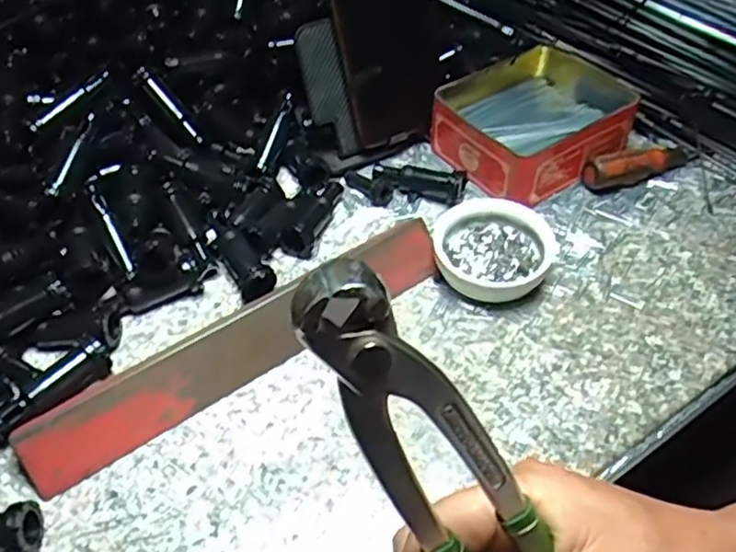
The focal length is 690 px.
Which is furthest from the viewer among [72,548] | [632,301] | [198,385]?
[632,301]

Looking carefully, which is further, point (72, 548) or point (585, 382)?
point (585, 382)

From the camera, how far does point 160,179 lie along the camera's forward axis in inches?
18.00

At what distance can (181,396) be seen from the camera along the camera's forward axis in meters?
0.375

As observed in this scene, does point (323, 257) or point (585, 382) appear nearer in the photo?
point (585, 382)

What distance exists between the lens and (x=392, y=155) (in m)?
0.523

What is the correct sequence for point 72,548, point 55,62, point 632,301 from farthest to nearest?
point 55,62
point 632,301
point 72,548

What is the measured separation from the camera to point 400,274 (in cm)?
43.6

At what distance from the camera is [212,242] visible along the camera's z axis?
0.450 meters

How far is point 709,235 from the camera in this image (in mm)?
459

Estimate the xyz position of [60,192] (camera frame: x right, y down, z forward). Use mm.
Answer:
(-190, -51, 425)

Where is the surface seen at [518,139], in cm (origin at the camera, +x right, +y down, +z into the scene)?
(11.2, -10.1, 51.2)

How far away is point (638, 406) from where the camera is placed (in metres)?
0.373

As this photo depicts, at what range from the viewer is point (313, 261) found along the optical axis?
1.490 ft

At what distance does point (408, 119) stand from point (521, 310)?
0.242 meters

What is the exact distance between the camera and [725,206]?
0.478 meters

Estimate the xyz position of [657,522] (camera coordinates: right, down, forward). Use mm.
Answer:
(96, 82, 229)

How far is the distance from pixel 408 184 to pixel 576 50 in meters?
0.185

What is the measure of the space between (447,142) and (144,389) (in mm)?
282

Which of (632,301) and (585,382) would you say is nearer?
(585,382)

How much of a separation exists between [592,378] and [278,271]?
203 millimetres

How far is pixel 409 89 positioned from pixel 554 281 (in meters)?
0.224

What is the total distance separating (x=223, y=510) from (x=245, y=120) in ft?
1.015
